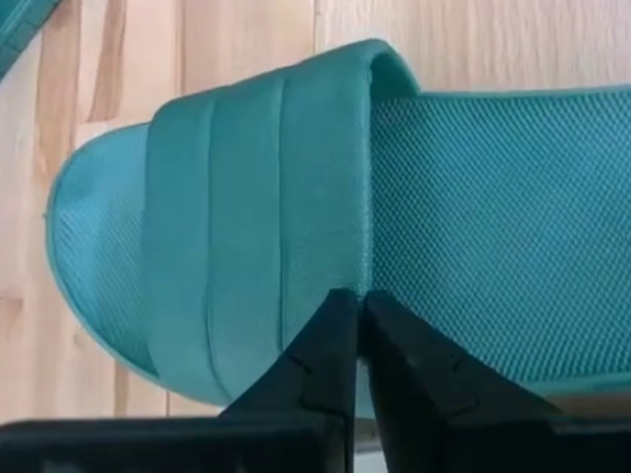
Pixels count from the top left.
**Question:** How far off is pixel 505,175 from whoever took this picture?
**Answer:** 14.4 cm

**Question:** Give me the range from the camera to pixel 531,166.
**Answer:** 14.3 cm

**Question:** distance pixel 5,229 and pixel 366,217
**Answer:** 40.6 cm

**Question:** Calculate the distance from pixel 147,347 to pixel 531,166.
**Answer:** 13.5 cm

**Question:** I need the actual distance from pixel 2,393 to pixel 143,108, not the on-screen one.
**Answer:** 25.5 cm

**Question:** I want the one farther from the camera, pixel 366,217 or pixel 5,229.
**Answer:** pixel 5,229

